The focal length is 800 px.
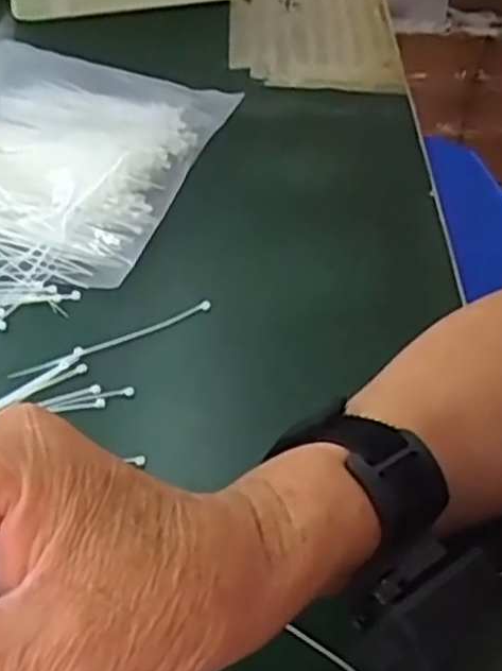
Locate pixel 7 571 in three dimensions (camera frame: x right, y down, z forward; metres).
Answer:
(-0.064, 0.062, 0.202)

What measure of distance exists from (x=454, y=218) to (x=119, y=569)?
0.69 m

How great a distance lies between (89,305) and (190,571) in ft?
0.83

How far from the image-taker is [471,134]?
4.175ft

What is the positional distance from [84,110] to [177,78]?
0.08 metres

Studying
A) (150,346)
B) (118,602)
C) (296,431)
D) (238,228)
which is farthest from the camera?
(238,228)

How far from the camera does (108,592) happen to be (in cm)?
20.2

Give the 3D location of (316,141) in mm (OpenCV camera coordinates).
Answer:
(43, -129, 545)

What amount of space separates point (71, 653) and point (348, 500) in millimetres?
108

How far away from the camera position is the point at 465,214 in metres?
0.82

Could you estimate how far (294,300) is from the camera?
46.5 centimetres

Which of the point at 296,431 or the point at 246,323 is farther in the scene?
the point at 246,323

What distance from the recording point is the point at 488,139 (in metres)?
1.27

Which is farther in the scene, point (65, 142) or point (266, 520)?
point (65, 142)

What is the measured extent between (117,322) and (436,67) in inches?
35.38

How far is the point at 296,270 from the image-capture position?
475mm

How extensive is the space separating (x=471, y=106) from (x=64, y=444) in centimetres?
115.2

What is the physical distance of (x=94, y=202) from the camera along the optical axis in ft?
1.56

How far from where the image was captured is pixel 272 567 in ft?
0.78

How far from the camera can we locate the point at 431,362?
1.085ft

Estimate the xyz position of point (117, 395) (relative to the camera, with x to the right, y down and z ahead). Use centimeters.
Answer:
(-6.9, 3.1, 40.5)

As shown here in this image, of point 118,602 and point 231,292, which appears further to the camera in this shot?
point 231,292

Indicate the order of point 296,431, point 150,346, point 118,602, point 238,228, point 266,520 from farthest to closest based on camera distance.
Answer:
point 238,228
point 150,346
point 296,431
point 266,520
point 118,602
